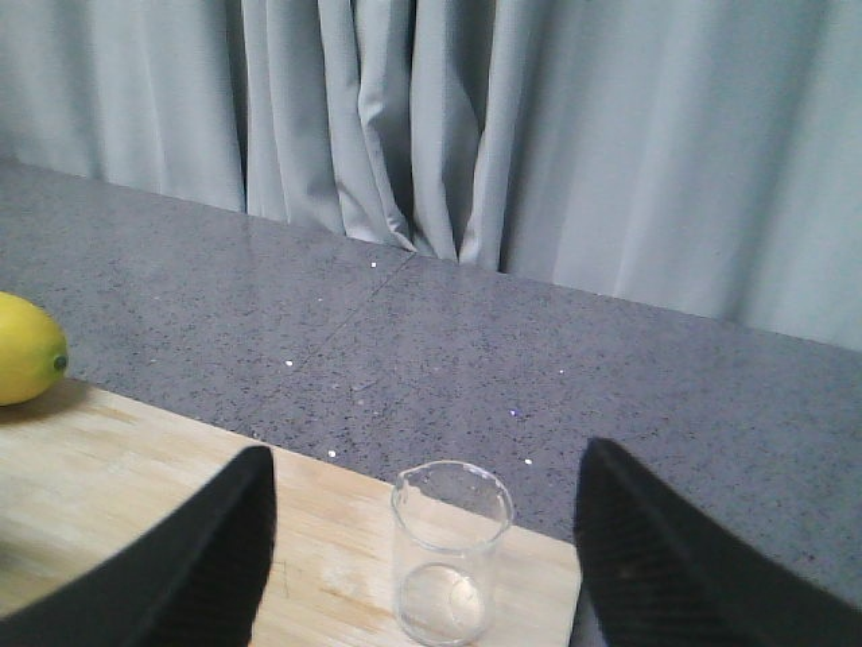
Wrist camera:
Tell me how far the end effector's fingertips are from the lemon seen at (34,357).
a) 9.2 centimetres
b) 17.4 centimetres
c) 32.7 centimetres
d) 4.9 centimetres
c
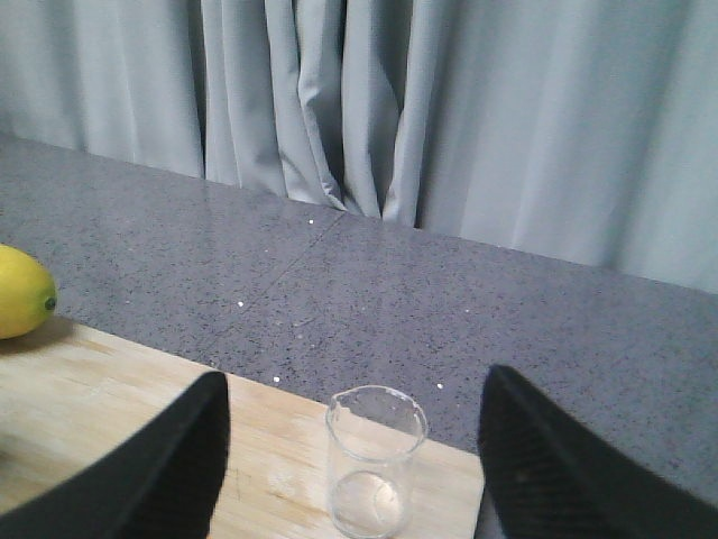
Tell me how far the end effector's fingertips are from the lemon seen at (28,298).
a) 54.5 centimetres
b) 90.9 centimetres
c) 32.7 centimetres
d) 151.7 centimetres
c
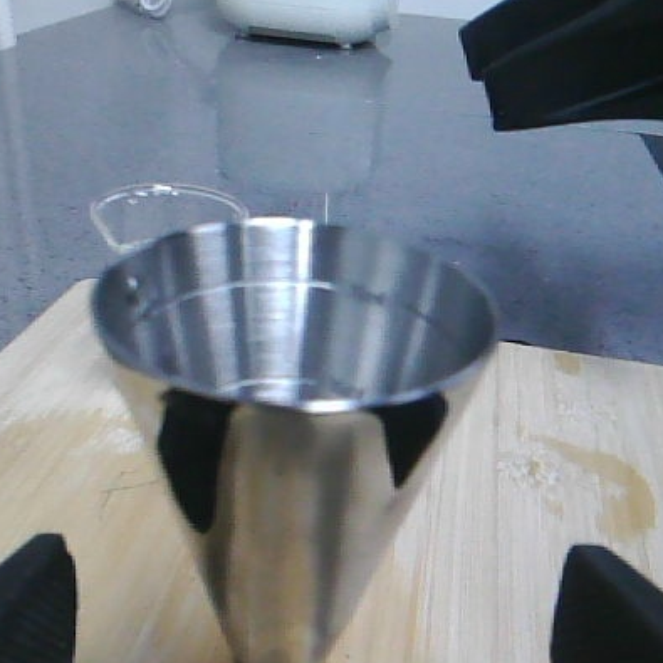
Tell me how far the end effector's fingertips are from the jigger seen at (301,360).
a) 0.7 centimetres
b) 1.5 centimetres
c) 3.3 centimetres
c
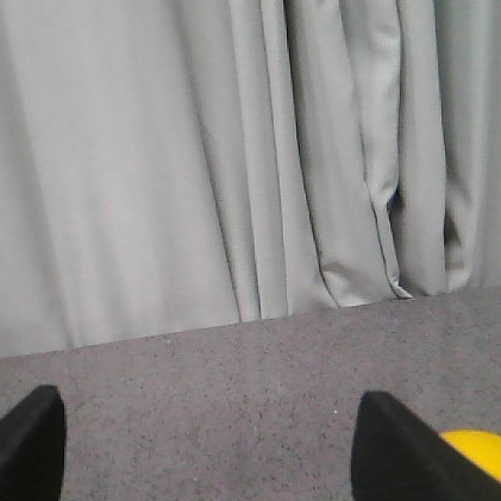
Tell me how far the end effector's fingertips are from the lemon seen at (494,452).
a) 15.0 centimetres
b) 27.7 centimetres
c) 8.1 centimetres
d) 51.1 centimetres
b
